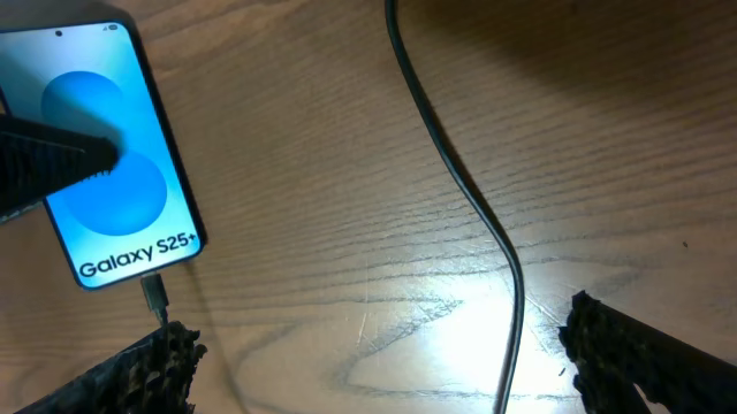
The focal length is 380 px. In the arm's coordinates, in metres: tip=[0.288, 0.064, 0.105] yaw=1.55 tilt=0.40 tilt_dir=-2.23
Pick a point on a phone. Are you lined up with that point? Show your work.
Phone: at (77, 86)
Spot straight below the gripper: (435, 231)
Gap right in the image ≈ -0.214 m
Gap up in the image ≈ 0.080 m
Image right, in the arm's axes = (cos(yaw), sin(yaw)) = (cos(1.55), sin(1.55)) = (0.021, 1.000)
Image up, in the arm's axes = (-sin(yaw), cos(yaw)) = (-1.000, 0.021)
Move = gap right × image right + gap up × image up = -0.214 × (0.021, 1.000) + 0.080 × (-1.000, 0.021) = (-0.084, -0.212) m
Goal = tip + move = (0.288, 0.064) + (-0.084, -0.212) = (0.204, -0.148) m
Distance to move = √((-0.084)² + (-0.212)²) = 0.228 m
Lined up (within 0.02 m)? 0.228 ≥ 0.02, so no
